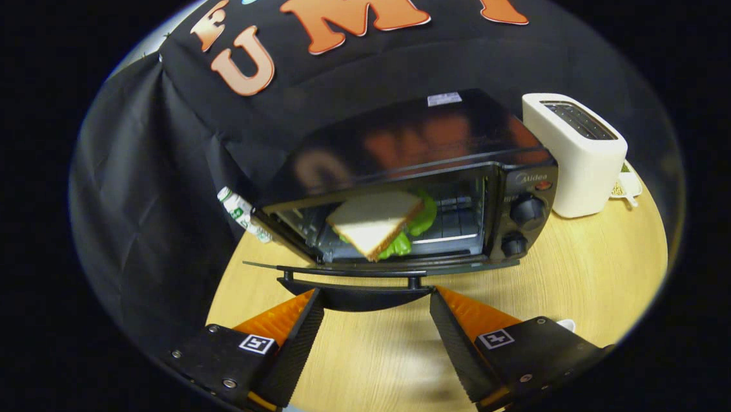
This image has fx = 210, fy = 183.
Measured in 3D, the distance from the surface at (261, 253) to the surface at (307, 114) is 20.6 in.
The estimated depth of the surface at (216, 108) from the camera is 25.5 in.
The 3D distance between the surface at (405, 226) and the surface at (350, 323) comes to 7.1 in.
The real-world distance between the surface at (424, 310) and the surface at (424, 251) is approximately 3.7 in.
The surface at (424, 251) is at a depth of 10.5 in.
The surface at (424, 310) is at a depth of 9.3 in.
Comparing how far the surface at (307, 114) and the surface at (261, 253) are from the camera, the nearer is the surface at (261, 253).
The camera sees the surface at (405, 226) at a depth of 9.7 in.
